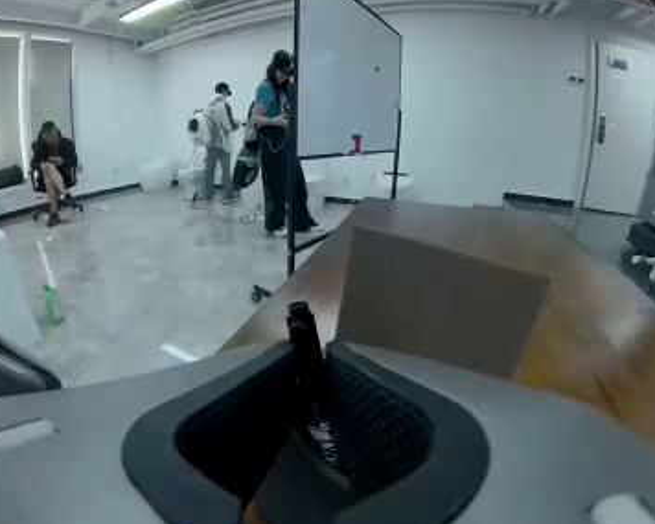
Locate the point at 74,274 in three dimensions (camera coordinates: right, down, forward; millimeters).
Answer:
(-1814, 184, 1609)

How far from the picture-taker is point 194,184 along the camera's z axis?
3.524 m

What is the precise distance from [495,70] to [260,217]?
10.061ft

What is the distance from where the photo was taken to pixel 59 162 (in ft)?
7.647

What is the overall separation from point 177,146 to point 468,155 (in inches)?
172.14

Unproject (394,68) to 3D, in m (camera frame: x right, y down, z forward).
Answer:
(0.490, -1.311, 1.605)

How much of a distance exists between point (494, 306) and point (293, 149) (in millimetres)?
1127

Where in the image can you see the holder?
(418, 458)

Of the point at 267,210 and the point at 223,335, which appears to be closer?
the point at 223,335

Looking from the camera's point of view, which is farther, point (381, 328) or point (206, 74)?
point (206, 74)

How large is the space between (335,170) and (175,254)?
214.2 centimetres

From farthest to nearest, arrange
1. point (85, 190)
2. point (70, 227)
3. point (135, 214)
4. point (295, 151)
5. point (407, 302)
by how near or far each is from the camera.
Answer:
point (85, 190), point (135, 214), point (70, 227), point (295, 151), point (407, 302)

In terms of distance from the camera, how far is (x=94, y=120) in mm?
3090

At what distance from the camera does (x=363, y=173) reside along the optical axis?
325.5 centimetres

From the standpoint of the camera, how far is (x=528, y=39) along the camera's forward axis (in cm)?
200.5

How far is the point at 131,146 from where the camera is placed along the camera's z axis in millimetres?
3753

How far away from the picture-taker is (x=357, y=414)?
104mm

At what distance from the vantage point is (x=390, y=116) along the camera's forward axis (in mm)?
1753

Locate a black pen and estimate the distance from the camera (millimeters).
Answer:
(300, 352), 110 millimeters
